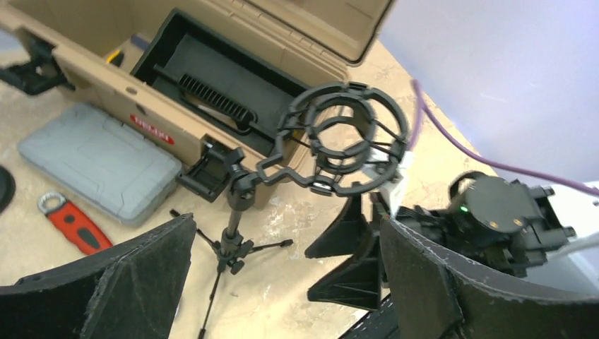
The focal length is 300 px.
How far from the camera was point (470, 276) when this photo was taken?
78mm

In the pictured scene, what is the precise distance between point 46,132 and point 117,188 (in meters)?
0.135

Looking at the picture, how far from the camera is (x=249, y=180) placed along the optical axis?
8.93 inches

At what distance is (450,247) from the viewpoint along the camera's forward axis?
0.326 meters

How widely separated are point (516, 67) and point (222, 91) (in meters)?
0.613

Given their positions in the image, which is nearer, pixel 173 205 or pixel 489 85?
pixel 173 205

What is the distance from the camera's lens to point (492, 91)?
700 millimetres

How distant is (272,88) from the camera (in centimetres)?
55.6

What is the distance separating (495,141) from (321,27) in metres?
0.534

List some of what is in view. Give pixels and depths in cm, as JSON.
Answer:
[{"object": "grey case", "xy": [99, 159], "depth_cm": 43.7}, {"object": "open tan toolbox", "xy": [212, 70], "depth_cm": 54.8}]

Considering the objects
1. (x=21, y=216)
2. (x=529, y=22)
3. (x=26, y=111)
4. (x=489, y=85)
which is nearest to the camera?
(x=21, y=216)

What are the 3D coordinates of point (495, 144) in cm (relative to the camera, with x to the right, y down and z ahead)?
(47.4, -6.9, 74.6)

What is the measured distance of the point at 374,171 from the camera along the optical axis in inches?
11.89

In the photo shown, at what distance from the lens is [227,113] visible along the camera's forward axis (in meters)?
0.494

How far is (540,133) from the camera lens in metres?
0.655

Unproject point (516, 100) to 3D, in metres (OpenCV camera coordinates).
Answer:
(0.471, -0.159, 0.669)

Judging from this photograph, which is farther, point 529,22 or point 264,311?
point 529,22

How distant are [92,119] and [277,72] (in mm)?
300
